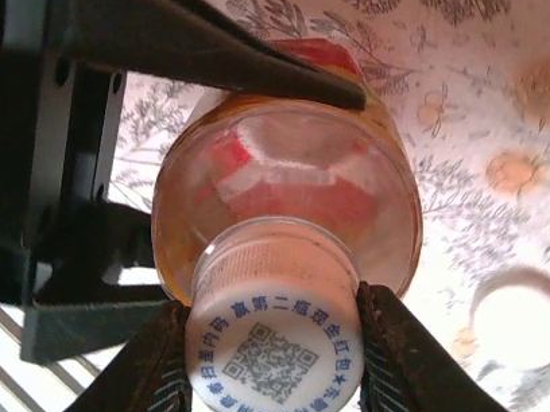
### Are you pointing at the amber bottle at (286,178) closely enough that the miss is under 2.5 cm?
Yes.

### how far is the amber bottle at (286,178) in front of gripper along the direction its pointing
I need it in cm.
3.4 cm.

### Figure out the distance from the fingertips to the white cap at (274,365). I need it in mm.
23 mm.

